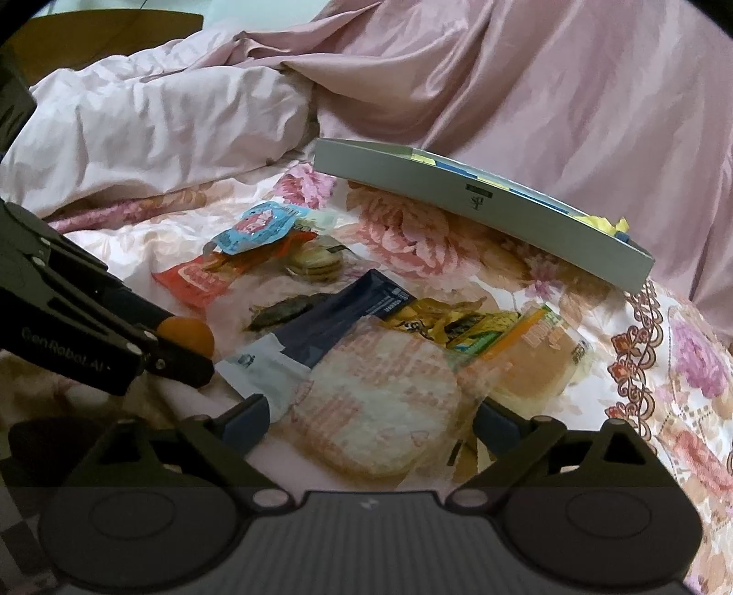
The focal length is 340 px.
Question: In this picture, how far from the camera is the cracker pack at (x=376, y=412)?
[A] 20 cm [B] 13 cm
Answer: B

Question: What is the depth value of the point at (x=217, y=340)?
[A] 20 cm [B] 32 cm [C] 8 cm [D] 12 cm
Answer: A

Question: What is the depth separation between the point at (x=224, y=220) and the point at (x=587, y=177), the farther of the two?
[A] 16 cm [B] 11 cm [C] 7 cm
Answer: B

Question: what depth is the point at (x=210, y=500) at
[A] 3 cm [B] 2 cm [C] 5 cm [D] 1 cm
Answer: C

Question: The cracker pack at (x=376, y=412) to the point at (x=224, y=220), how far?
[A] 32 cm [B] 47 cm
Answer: A

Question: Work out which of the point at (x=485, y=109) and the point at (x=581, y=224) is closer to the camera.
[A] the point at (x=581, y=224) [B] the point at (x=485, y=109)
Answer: A

